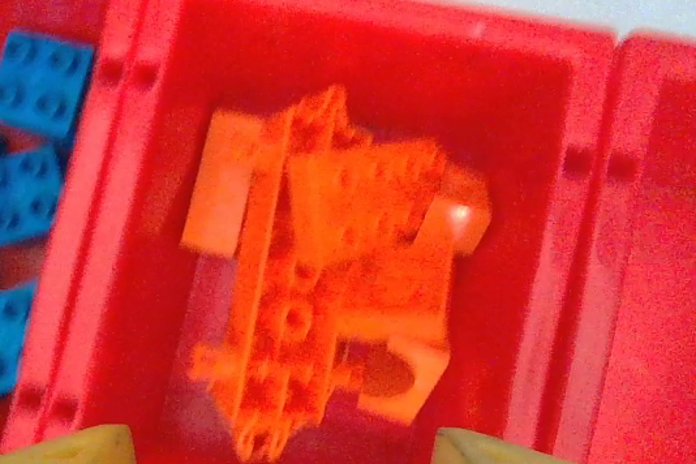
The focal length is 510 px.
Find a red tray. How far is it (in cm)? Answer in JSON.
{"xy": [508, 91], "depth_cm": 14.5}
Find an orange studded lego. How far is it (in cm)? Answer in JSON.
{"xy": [344, 228], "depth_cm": 14.9}
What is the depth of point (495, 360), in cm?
13.5
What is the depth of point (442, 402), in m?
0.170
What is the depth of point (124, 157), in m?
0.132
